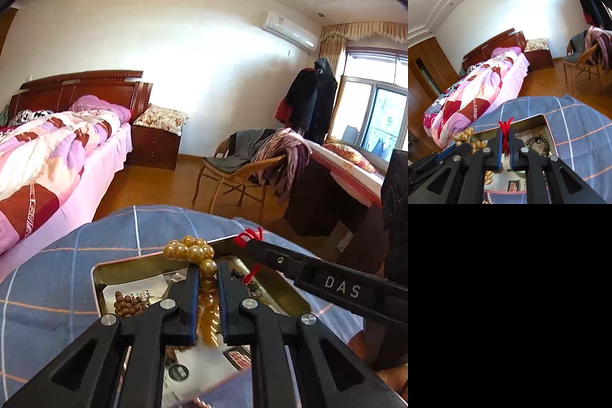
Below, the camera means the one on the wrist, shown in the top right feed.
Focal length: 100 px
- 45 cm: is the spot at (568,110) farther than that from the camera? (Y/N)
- N
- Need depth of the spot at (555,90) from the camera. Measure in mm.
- 1252 mm
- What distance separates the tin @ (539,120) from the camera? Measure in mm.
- 211 mm
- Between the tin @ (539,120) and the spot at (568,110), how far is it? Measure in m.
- 0.082 m
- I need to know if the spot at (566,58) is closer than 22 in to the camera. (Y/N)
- N
